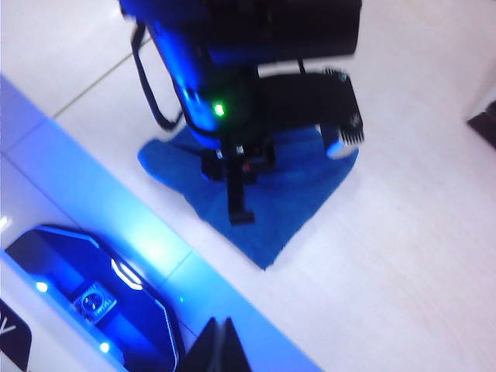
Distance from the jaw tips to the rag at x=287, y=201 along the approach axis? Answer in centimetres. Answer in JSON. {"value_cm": 22.7}
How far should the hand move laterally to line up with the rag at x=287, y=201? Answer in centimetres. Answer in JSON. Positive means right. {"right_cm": 3.9}
